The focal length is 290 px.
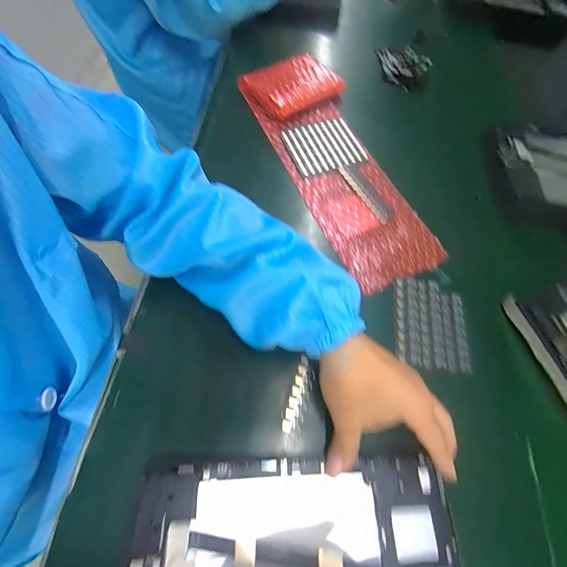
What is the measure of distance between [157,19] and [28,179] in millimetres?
497

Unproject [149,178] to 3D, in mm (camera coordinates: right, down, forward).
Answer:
(-108, -84, 234)

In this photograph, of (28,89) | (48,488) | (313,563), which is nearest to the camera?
(28,89)

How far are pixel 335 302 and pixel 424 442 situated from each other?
12.5cm

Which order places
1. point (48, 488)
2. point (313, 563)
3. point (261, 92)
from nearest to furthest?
point (313, 563)
point (48, 488)
point (261, 92)

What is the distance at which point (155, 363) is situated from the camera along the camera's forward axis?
1.026 feet

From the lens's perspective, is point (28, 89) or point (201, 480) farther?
point (201, 480)

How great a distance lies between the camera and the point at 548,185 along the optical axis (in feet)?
1.23

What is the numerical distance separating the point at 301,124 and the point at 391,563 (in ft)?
1.57

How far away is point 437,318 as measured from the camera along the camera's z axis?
308 mm

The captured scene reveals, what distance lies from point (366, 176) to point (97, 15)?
23.92 inches

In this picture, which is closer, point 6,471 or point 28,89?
point 28,89

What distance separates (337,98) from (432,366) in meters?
0.39

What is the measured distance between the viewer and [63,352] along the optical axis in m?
0.29

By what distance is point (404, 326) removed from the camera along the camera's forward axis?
11.95 inches

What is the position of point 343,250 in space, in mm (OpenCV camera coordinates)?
(70, -39, 340)

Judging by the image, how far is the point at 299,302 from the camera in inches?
8.06

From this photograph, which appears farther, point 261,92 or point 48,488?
point 261,92

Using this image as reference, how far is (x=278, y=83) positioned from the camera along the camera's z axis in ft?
1.39

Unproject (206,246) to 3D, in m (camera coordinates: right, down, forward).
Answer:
(-0.064, -0.030, 0.244)

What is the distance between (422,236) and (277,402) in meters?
0.25

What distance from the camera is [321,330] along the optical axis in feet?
0.68

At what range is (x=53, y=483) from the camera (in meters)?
0.31
